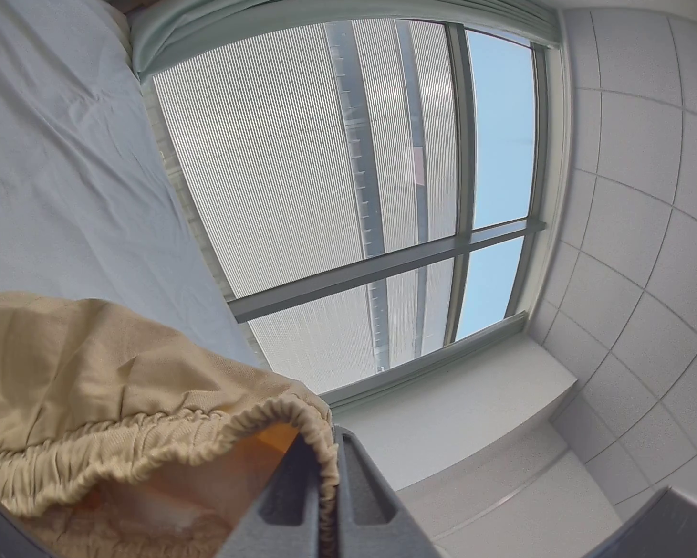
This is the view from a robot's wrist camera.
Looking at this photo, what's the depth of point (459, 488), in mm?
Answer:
About 1713mm.
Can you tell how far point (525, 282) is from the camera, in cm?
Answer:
About 233.2cm.
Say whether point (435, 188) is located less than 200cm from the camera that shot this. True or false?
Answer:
True.
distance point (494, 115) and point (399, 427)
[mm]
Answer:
About 2386mm.
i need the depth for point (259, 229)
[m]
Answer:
About 1.274m.
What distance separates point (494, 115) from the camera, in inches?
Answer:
About 56.1in.
